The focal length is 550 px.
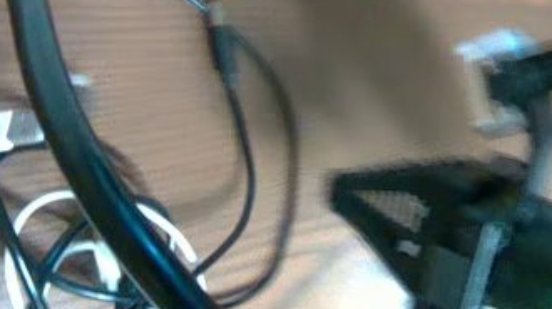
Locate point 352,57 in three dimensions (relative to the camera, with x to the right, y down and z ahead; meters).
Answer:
(0.057, -0.071, 0.403)

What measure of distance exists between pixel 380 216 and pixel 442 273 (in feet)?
0.163

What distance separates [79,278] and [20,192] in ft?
0.160

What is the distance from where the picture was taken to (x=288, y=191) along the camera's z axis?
0.359 metres

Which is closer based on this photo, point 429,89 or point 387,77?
point 387,77

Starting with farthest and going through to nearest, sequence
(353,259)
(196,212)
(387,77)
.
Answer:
(387,77), (353,259), (196,212)

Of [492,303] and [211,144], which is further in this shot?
[211,144]

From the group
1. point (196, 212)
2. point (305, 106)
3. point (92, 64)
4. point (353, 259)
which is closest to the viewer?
point (92, 64)

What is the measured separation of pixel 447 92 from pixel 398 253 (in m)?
0.281

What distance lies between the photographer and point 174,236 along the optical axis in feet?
0.991

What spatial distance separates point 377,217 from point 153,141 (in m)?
0.124

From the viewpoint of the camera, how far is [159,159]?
299 millimetres

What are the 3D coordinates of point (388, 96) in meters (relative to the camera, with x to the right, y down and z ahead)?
(0.091, -0.046, 0.432)

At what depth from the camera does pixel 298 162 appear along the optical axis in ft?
1.198

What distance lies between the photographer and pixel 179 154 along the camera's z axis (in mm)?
306

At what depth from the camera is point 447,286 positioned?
0.217 m

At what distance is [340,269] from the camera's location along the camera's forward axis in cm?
39.2

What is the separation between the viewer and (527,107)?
0.211 meters

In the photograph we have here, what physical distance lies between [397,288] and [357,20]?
8.48 inches

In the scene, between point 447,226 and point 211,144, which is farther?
point 211,144

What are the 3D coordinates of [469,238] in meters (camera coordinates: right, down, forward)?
(0.078, 0.034, 0.211)

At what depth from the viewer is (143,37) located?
0.965 ft

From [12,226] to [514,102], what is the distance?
21.9 centimetres
